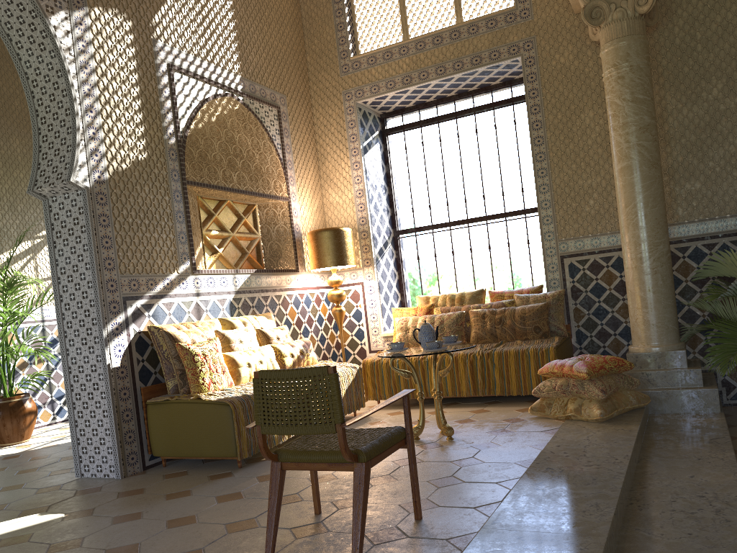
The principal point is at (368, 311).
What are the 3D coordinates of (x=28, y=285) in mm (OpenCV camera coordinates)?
(-6142, -481, 11510)

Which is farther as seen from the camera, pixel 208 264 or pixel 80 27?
pixel 208 264

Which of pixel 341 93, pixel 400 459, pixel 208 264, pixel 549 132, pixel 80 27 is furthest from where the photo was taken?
pixel 341 93

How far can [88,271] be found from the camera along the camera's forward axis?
678 centimetres

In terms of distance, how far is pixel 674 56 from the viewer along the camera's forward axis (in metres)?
8.63

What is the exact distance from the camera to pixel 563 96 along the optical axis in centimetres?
928

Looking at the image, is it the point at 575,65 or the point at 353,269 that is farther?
the point at 353,269

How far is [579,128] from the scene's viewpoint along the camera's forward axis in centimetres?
922

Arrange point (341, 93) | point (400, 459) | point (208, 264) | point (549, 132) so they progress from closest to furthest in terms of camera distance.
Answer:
point (400, 459) < point (208, 264) < point (549, 132) < point (341, 93)

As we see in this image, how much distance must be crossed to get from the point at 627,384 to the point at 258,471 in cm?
424

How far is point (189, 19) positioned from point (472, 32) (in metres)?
4.23

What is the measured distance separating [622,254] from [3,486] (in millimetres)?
8001

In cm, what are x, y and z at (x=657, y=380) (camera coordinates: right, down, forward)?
(360, 85, 793)

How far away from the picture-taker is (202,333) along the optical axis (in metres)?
7.50

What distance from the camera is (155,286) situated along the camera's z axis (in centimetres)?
748

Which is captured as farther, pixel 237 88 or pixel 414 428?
pixel 237 88

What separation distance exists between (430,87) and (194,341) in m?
5.94

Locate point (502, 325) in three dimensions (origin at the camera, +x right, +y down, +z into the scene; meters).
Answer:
(1.91, 0.20, 9.10)

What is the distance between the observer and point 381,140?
11.6 metres

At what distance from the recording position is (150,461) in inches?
282

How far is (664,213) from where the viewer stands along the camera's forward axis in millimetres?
8132

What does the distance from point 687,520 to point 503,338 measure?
15.9 feet

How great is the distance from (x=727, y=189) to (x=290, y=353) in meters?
6.19
